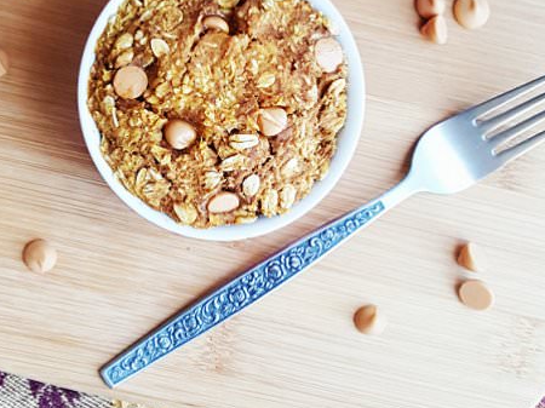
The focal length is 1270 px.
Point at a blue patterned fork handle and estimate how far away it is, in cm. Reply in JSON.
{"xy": [246, 289], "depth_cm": 43.2}
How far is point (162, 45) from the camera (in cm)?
39.2
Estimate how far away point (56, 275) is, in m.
0.434
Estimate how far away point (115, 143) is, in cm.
40.0
